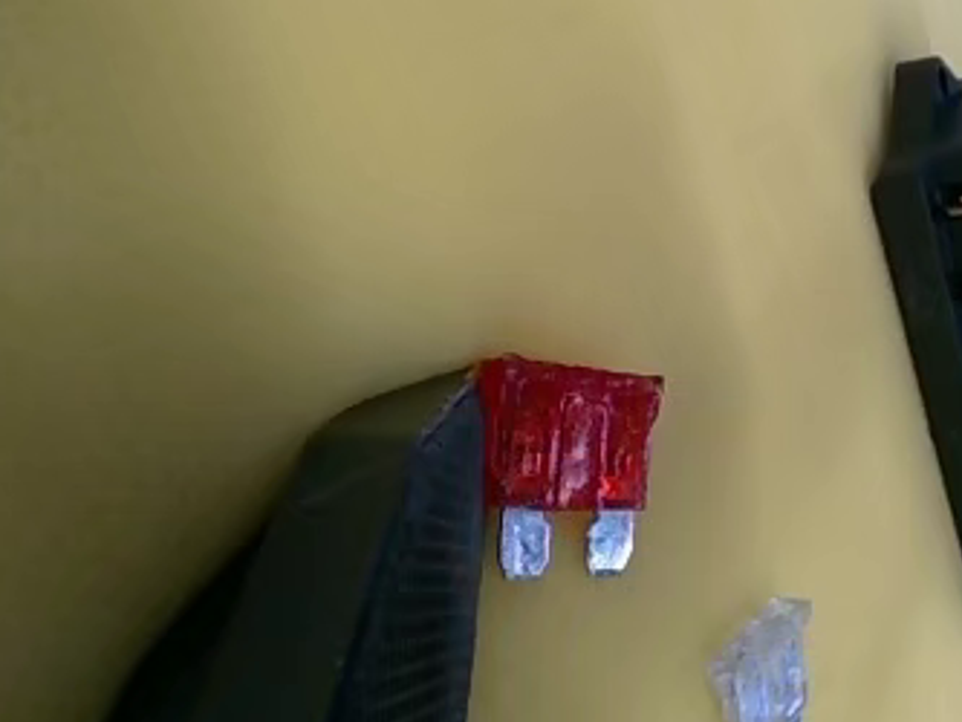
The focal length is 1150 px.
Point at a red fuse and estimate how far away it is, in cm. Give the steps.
Position in the image: (570, 440)
Edges: (542, 574), (572, 368)
Apparent span = √((572 - 542)² + (574 - 368)²) = 208 px
Actual span ≈ 1.7 cm
Distance = focal length × actual span / apparent span = 1150 × 1.7 / 208 = 9.4 cm
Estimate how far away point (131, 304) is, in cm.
6.6
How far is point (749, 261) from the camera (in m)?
0.13
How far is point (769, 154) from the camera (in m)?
0.14
